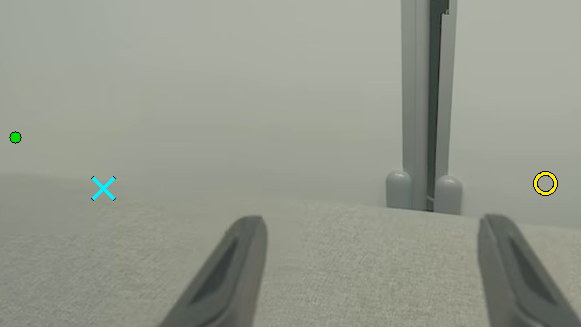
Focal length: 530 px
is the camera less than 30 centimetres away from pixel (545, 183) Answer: nope
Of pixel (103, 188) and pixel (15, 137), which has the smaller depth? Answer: pixel (103, 188)
